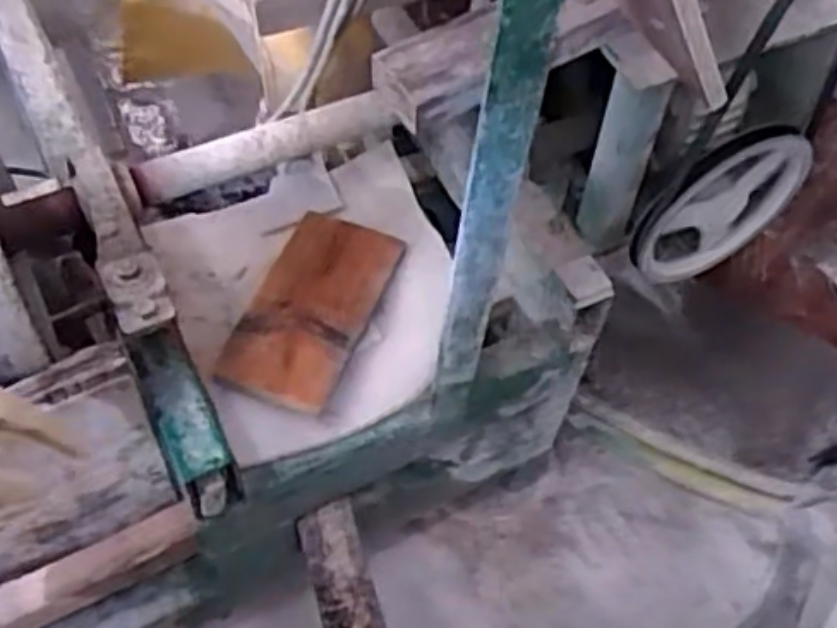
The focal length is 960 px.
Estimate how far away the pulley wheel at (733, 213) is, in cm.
102.0
